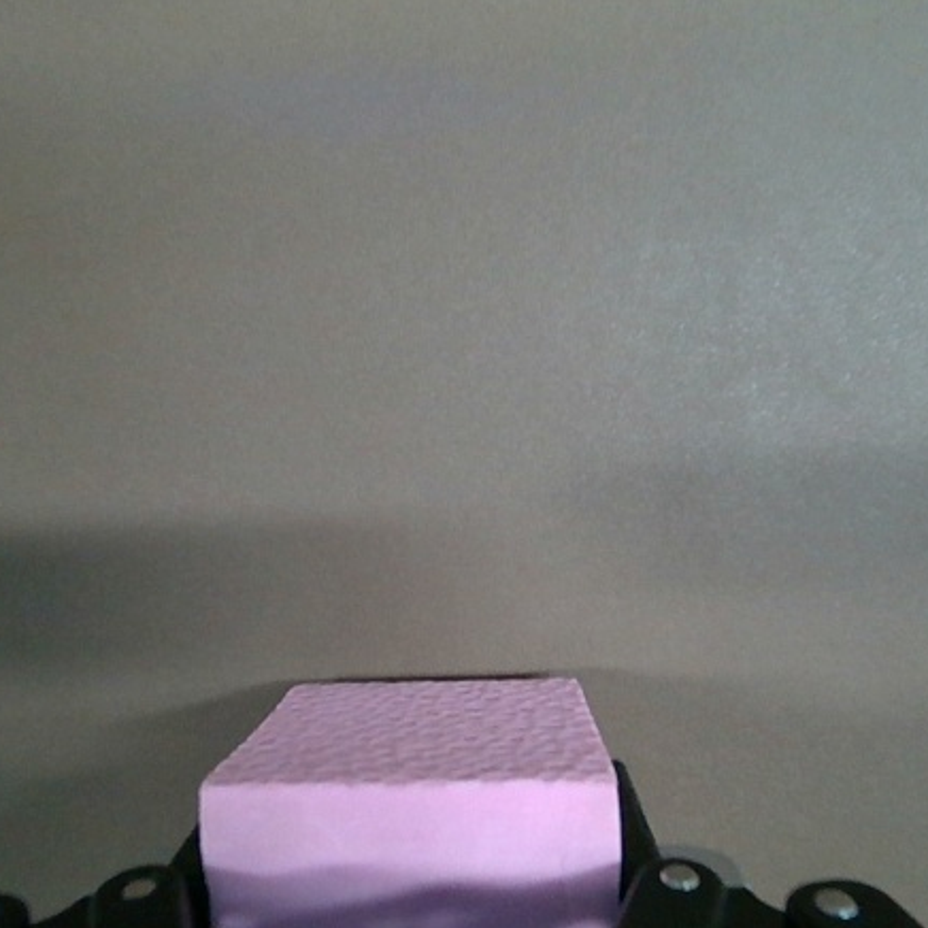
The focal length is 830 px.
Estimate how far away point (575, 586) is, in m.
0.18
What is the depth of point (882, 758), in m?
0.18
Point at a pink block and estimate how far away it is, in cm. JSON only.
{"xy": [411, 841], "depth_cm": 11.8}
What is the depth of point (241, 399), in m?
0.18
